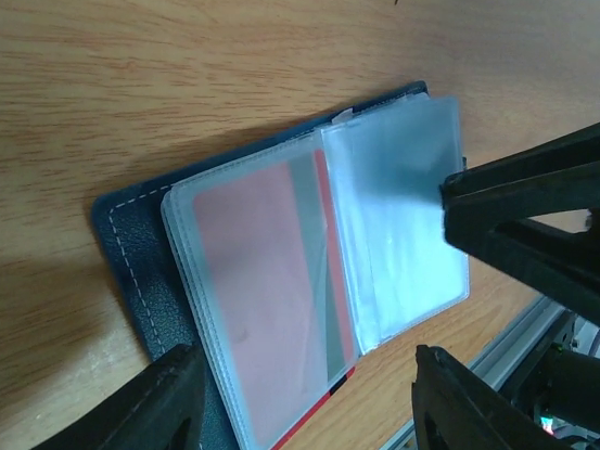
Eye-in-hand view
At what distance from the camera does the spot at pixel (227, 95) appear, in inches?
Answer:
5 inches
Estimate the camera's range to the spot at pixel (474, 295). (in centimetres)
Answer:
28 centimetres
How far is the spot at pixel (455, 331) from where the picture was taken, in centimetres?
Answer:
26 centimetres
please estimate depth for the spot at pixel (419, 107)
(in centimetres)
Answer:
17 centimetres
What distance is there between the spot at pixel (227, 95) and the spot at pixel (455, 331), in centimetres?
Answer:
21 centimetres
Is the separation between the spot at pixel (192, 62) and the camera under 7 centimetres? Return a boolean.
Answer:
False
